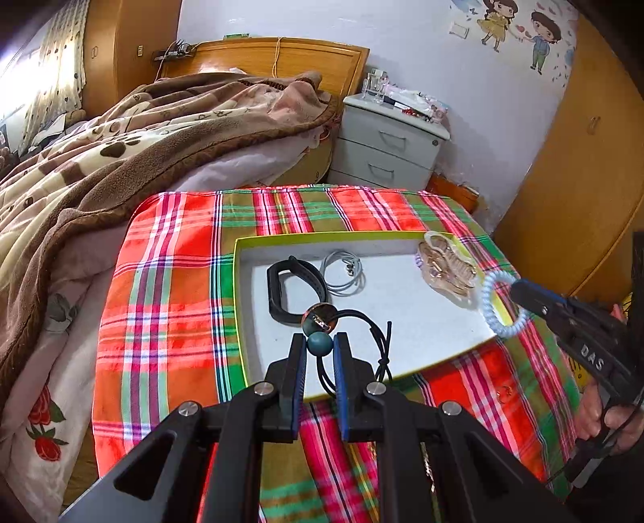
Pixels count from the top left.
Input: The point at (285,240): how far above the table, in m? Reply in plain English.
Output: Its height is 0.024 m.
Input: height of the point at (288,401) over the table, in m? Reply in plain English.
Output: It's 0.108 m up.
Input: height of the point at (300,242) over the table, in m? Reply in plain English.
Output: Its height is 0.020 m.
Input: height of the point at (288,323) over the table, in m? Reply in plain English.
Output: It's 0.000 m up.
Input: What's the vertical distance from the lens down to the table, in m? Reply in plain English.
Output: It's 0.188 m up.
